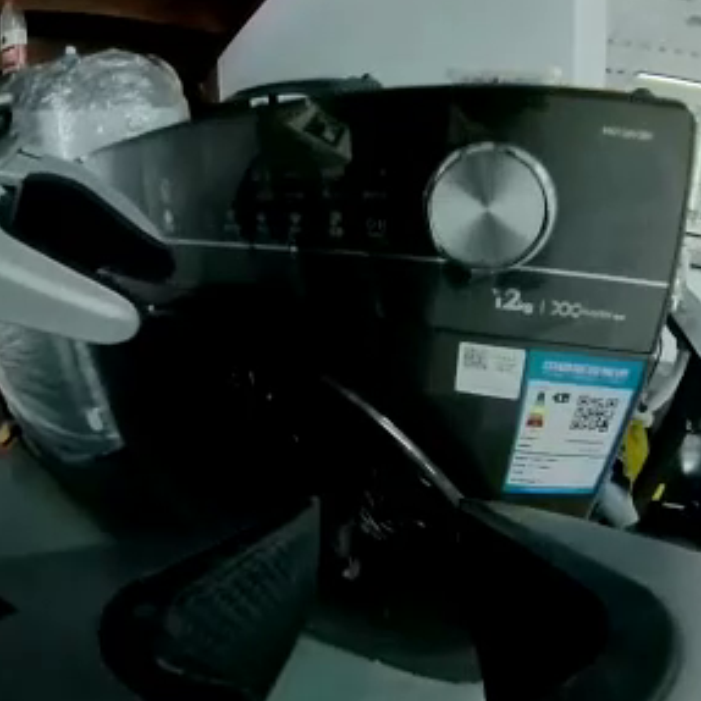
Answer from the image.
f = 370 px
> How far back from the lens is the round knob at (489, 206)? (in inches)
6.8 inches
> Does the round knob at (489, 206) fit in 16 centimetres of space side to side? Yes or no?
Yes
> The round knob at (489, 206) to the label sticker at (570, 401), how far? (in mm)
128 millimetres
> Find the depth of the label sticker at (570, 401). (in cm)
20.8 centimetres
